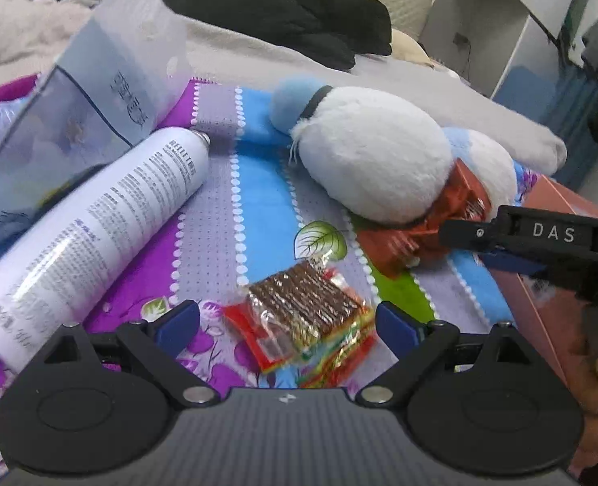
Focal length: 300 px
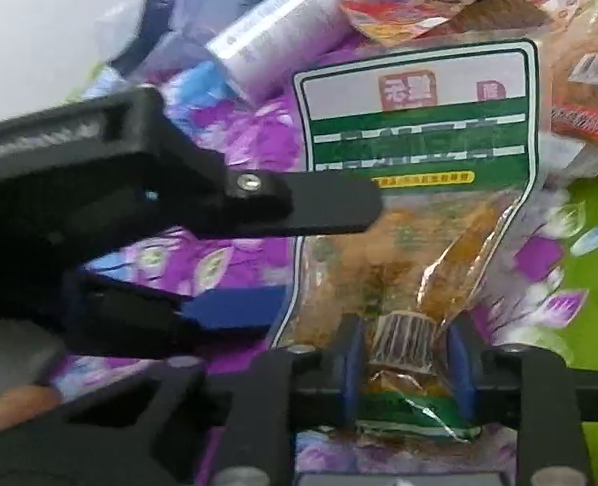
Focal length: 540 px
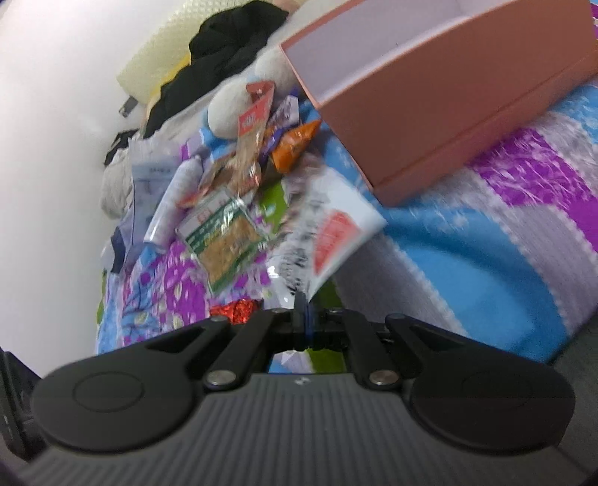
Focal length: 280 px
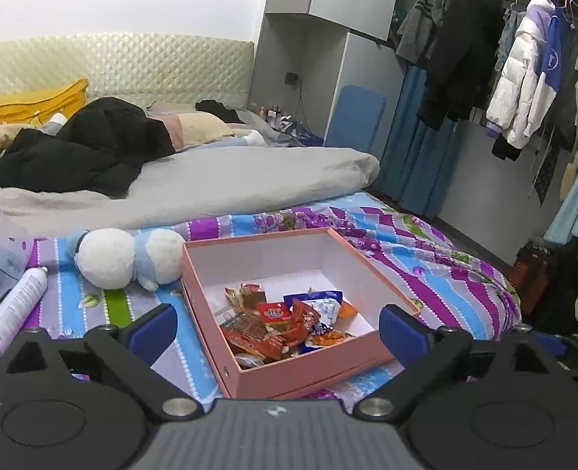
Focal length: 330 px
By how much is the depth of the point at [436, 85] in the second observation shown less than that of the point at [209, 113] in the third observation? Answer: 32.9 cm.
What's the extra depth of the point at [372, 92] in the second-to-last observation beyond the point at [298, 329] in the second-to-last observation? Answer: 6.4 cm.
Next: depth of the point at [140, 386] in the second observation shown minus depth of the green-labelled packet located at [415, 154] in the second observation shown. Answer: -9.1 cm.
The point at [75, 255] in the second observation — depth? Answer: 13.6 cm.
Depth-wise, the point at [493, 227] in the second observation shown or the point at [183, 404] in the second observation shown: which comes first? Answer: The point at [183, 404] in the second observation shown.
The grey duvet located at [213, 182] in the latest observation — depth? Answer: 97.2 cm.
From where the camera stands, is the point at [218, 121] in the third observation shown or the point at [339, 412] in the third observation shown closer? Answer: The point at [339, 412] in the third observation shown.
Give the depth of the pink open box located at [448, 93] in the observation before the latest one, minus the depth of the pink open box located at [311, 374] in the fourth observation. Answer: -29.7 cm.
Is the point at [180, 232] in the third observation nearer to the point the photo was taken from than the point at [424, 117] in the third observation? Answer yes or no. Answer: No.
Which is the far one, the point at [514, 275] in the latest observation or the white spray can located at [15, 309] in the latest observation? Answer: The point at [514, 275] in the latest observation.
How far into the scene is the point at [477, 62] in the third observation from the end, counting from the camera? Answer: 15.7 cm.
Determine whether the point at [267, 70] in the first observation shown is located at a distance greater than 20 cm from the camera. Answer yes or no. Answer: Yes.
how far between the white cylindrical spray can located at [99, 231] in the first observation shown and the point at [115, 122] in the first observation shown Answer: 7.0 cm.
